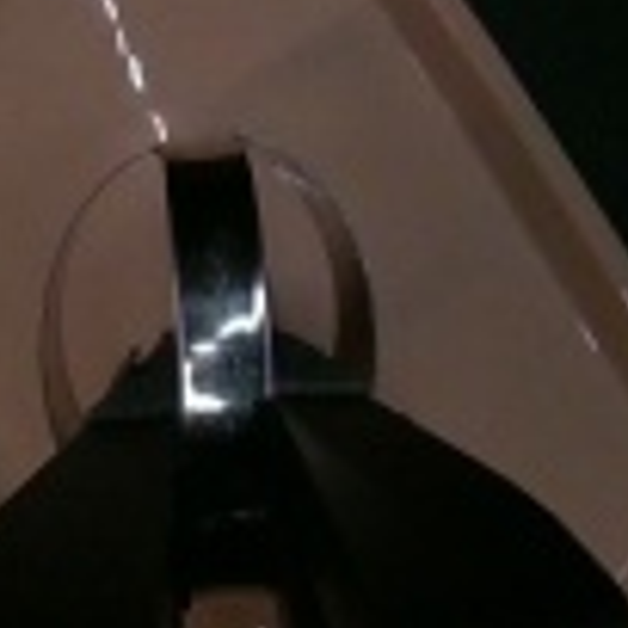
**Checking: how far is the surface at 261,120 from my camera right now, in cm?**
22.5 centimetres or so.

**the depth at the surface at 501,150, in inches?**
I'd say 9.1 inches.

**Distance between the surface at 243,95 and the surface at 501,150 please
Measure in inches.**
Approximately 2.4 inches.

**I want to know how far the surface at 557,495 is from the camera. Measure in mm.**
Roughly 230 millimetres from the viewpoint.

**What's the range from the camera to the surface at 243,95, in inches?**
I'd estimate 8.9 inches.

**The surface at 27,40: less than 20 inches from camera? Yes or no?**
Yes

